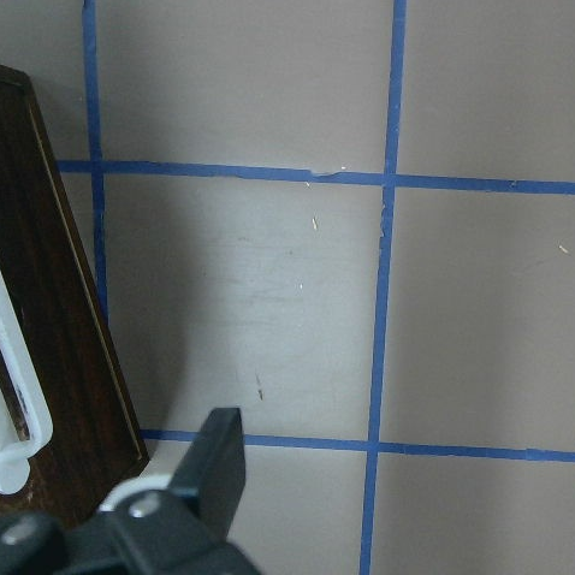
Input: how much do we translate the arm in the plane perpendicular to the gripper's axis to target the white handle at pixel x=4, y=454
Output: 0.226 m to the left, then 0.092 m down
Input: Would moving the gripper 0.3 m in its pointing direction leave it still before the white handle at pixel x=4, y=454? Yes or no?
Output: no
